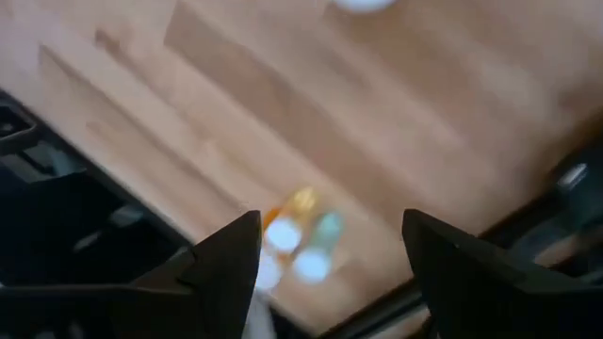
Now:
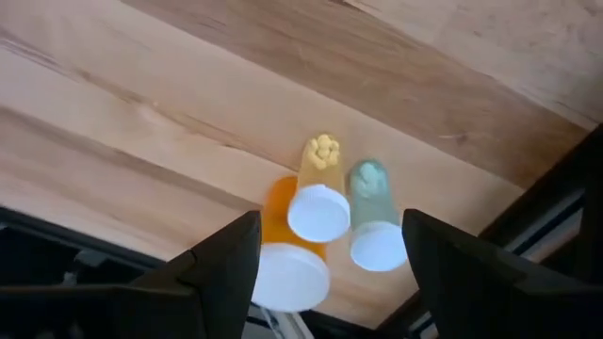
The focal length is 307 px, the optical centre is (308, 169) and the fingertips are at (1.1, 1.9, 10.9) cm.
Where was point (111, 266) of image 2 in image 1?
[142, 226]
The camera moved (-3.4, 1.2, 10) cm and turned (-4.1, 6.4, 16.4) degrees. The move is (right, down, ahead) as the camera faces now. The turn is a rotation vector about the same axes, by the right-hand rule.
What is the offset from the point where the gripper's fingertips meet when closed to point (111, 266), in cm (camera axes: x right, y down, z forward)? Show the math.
In image 1: (142, 226)
Lens distortion: small
With the camera's turn undone = (142, 226) rotated by (4.1, -6.4, -16.4) degrees = (120, 258)
Parallax in x = 120 - 111 = 9 px, too small to triangulate
Depth ≈ 25.3 cm
Right of the camera ≈ -16.4 cm
Down from the camera ≈ 8.1 cm
Offset = (right, down, depth) - fingertips = (-16.4, 8.1, 25.3) - (1.1, 1.9, 10.9) = (-17.5, 6.2, 14.4) cm
Is that point where the fingertips would close? no
